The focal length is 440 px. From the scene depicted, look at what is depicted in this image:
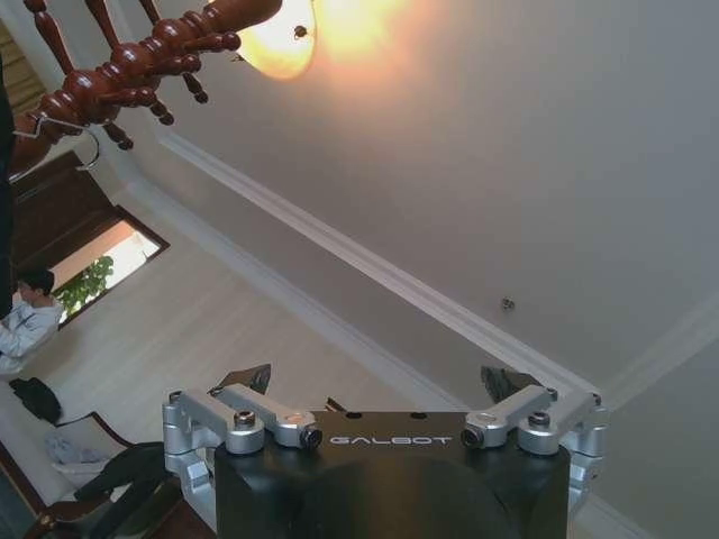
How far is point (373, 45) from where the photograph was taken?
188.3cm

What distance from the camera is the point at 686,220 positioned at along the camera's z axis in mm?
1542

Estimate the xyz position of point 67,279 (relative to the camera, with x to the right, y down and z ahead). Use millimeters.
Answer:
(-2903, 58, 4408)

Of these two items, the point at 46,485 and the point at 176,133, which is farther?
the point at 176,133

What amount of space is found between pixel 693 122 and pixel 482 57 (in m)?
0.715

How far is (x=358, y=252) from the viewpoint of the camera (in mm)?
3095

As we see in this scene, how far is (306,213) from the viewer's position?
3.272m

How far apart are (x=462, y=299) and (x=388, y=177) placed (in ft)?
2.933

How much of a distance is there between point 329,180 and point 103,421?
263.4cm

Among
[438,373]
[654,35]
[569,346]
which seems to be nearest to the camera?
[654,35]

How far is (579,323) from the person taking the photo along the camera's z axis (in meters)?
2.227

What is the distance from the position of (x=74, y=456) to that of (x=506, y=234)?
116.45 inches

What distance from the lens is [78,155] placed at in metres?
4.249

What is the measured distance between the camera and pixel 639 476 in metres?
2.557

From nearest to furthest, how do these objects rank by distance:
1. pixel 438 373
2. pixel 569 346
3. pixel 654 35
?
1. pixel 654 35
2. pixel 569 346
3. pixel 438 373

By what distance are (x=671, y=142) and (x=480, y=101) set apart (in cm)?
67.2

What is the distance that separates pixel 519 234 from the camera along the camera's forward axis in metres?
2.086

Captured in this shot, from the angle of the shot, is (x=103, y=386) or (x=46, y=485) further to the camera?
(x=103, y=386)

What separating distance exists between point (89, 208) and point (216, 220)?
1569 millimetres

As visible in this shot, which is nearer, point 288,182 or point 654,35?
point 654,35

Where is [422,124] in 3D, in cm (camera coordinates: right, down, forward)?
(30.9, -68.2, 200.6)

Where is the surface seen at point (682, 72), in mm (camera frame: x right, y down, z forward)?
(950, -585, 1270)

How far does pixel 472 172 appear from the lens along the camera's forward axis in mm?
2017
